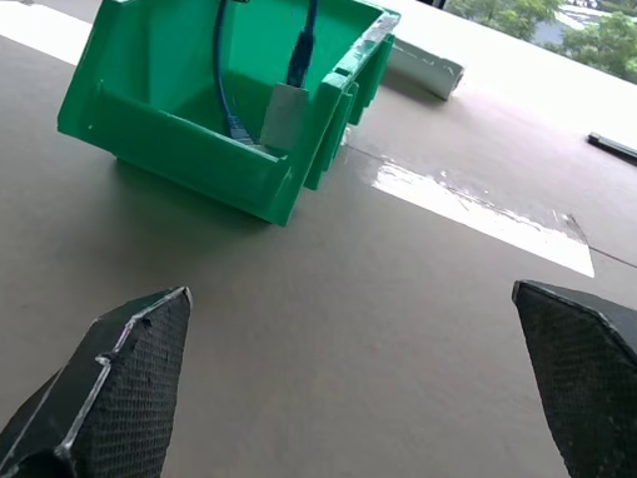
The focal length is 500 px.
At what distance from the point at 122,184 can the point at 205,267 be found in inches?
2.71

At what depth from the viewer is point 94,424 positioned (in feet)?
0.199

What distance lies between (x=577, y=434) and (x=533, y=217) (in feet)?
0.902

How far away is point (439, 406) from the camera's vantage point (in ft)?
0.640

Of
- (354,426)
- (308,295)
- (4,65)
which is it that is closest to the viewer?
(354,426)

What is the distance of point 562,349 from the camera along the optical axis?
0.278 feet

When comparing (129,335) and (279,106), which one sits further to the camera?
(279,106)

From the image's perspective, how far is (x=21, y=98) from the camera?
0.278 meters

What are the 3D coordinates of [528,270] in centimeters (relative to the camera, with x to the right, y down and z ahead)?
(11.8, 1.8, 28.0)

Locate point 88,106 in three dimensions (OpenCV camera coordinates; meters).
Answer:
(-0.108, -0.062, 0.228)

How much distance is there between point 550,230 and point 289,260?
182mm

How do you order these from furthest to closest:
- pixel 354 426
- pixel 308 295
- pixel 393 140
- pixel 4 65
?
pixel 393 140
pixel 4 65
pixel 308 295
pixel 354 426

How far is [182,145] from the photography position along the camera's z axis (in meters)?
0.232

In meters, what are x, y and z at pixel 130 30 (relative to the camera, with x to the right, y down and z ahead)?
(-0.090, -0.100, 0.234)

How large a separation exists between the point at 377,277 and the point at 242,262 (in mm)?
67

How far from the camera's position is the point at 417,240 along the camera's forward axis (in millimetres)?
275

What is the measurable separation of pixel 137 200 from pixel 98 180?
24 mm

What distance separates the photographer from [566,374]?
3.26 inches

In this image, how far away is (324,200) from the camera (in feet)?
0.936

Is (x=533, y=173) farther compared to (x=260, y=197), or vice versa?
(x=533, y=173)

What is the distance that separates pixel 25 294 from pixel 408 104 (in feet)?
1.100

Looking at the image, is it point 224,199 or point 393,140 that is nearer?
point 224,199

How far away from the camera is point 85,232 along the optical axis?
0.221m
